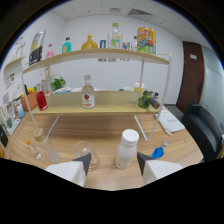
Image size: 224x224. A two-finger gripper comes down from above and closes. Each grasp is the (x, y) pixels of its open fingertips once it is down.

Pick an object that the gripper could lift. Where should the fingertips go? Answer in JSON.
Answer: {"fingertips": [[154, 149], [167, 147]]}

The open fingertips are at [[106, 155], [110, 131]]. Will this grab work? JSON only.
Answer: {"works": false, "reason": "misses"}

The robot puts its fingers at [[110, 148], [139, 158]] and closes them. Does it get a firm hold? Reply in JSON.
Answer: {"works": false, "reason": "slips"}

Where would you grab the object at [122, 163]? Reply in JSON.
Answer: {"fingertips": [[115, 141], [140, 147]]}

